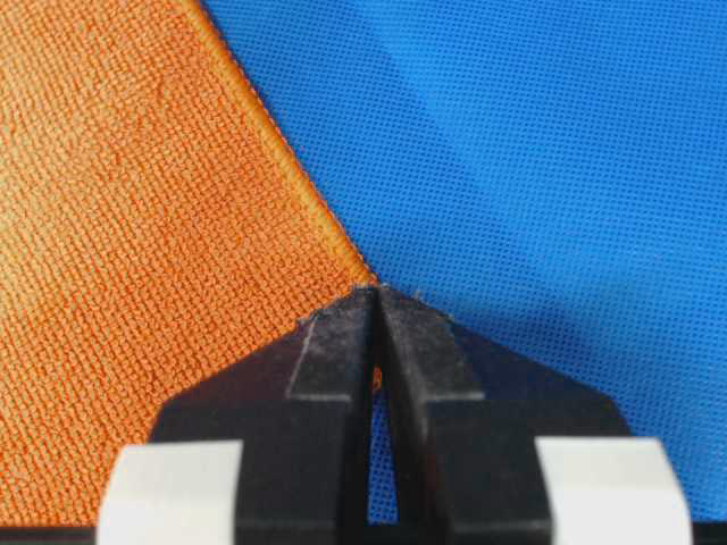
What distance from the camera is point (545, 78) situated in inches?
5.80

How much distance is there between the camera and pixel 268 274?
14.4cm

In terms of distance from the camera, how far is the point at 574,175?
0.14m

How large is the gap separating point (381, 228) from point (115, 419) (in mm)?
63

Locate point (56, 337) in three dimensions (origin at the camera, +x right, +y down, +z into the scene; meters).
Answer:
(-0.059, 0.011, 0.143)

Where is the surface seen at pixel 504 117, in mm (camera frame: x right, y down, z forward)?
(29, -33, 146)

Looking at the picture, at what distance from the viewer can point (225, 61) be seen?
0.15 m

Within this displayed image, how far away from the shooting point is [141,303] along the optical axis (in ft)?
0.47

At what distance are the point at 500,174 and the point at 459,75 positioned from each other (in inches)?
0.87

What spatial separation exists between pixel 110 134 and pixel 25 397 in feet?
0.18

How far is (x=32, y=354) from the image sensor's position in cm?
14.3

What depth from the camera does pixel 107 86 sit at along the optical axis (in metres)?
0.15

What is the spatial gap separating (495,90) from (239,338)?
7.4 cm

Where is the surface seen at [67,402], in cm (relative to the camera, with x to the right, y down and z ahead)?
(-5.6, 2.3, 14.1)

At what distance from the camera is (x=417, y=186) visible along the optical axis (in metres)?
0.14

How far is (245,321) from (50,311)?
38 millimetres

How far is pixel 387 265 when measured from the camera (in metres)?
0.15
